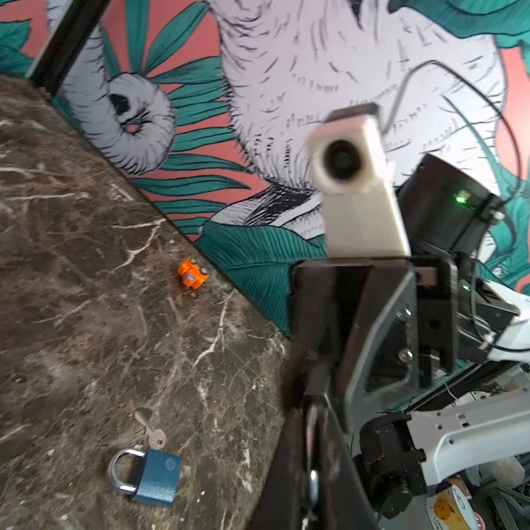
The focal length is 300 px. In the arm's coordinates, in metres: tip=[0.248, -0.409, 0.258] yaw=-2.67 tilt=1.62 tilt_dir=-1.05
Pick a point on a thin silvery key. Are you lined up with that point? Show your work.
Thin silvery key: pixel (312, 482)
Going straight down, the gripper lands: below the picture
Error right in the picture ≈ -0.008 m
Error up in the picture ≈ -0.023 m, after correcting for the viewing angle (in raw pixels, the point is above the landing spot)
Picture right, in the arm's axes = (cos(yaw), sin(yaw)) = (cos(-2.67), sin(-2.67)) = (-0.891, -0.454)
Picture up, in the arm's axes = (-sin(yaw), cos(yaw)) = (0.454, -0.891)
Move = error right × picture right + error up × picture up = -0.008 × (-0.891, -0.454) + (-0.023) × (0.454, -0.891) = (-0.003, 0.024) m
New position = tip + move = (0.248, -0.409) + (-0.003, 0.024) = (0.245, -0.385) m
Distance to move = √((-0.003)² + 0.024²) = 0.024 m
Lined up (within 0.02 m)? 0.024 ≥ 0.02, so no
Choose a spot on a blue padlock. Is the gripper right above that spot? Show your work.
Blue padlock: pixel (150, 475)
Going straight down, the gripper lands: below the picture
Error right in the picture ≈ 0.028 m
Error up in the picture ≈ 0.107 m
Picture right, in the arm's axes = (cos(yaw), sin(yaw)) = (cos(-2.67), sin(-2.67)) = (-0.891, -0.454)
Picture up, in the arm's axes = (-sin(yaw), cos(yaw)) = (0.454, -0.891)
Move = error right × picture right + error up × picture up = 0.028 × (-0.891, -0.454) + 0.107 × (0.454, -0.891) = (0.024, -0.108) m
New position = tip + move = (0.248, -0.409) + (0.024, -0.108) = (0.272, -0.517) m
Distance to move = √(0.024² + (-0.108)²) = 0.111 m
Lined up (within 0.02 m)? 0.111 ≥ 0.02, so no
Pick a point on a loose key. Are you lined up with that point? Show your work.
Loose key: pixel (150, 431)
Going straight down, the gripper lands: below the picture
Error right in the picture ≈ 0.014 m
Error up in the picture ≈ 0.148 m
Picture right, in the arm's axes = (cos(yaw), sin(yaw)) = (cos(-2.67), sin(-2.67)) = (-0.891, -0.454)
Picture up, in the arm's axes = (-sin(yaw), cos(yaw)) = (0.454, -0.891)
Move = error right × picture right + error up × picture up = 0.014 × (-0.891, -0.454) + 0.148 × (0.454, -0.891) = (0.055, -0.138) m
New position = tip + move = (0.248, -0.409) + (0.055, -0.138) = (0.303, -0.547) m
Distance to move = √(0.055² + (-0.138)²) = 0.149 m
Lined up (within 0.02 m)? 0.149 ≥ 0.02, so no
